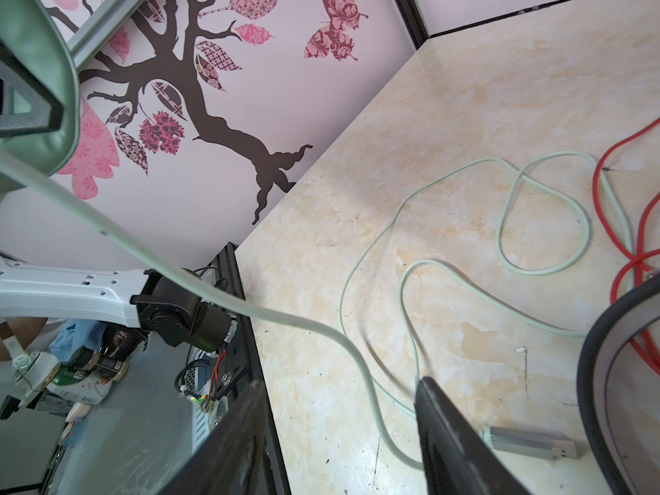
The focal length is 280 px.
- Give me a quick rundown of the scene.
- A worn, cream-coloured tabletop has loose cables lying across it, and the dark gripper fingers reach in from the bottom edge. A white robot arm with a black joint is on the left, near some clutter and loose wires. The wall behind is pale with a pink and brown pattern.
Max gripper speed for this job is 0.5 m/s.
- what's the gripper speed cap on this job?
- The gripper speed is capped at 0.5 m/s.
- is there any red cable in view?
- Yes, on the right side.
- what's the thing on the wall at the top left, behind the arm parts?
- It's a tree decoration with dark branches and pink leaves and flowers.
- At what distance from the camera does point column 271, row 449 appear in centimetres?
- The depth is 31.6 cm.
